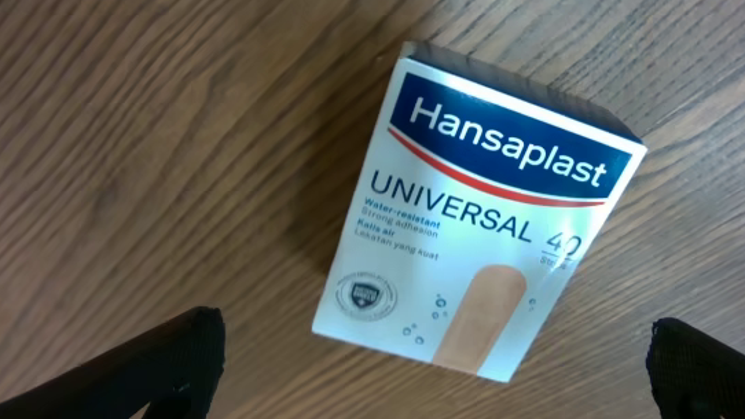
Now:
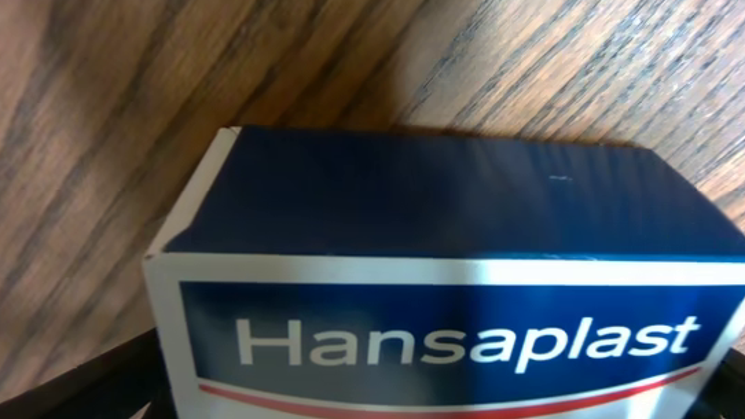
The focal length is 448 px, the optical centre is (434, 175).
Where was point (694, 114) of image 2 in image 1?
[642, 93]
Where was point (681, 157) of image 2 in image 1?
[635, 118]
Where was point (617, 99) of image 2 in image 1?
[601, 76]
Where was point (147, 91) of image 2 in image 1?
[383, 31]
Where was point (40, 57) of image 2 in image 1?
[346, 8]
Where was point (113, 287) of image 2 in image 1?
[324, 133]
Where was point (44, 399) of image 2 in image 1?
on the gripper
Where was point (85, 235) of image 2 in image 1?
[325, 99]
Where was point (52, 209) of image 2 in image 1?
[317, 81]
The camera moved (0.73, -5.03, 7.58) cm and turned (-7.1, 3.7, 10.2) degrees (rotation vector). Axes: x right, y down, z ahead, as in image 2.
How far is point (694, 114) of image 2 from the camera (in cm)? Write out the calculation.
Match in image 1: (642, 93)
Lens distortion: small
Without the rotation = (642, 93) rotated by (7.1, -3.7, -10.2) degrees = (592, 3)
Parallax in y = 3 - 114 = -111 px
Pixels from centre = 3 - 175 = -172 px
Depth = (focal length · move down - pixels from centre · move ahead) / parallax = (448 · (-5.03) - (-172) · 7.58) / (-111) = (-2253.44 - (-1303.76)) / (-111) = -949.68 / (-111) = 8.6 cm
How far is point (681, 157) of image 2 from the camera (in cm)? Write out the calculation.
Match in image 1: (635, 118)
Lens distortion: small
Without the rotation = (635, 118) rotated by (7.1, -3.7, -10.2) degrees = (588, 30)
Parallax in y = 30 - 157 = -127 px
Pixels from centre = 30 - 175 = -145 px
Depth = (focal length · move down - pixels from centre · move ahead) / parallax = (448 · (-5.03) - (-145) · 7.58) / (-127) = (-2253.44 - (-1099.1)) / (-127) = -1154.34 / (-127) = 9.1 cm
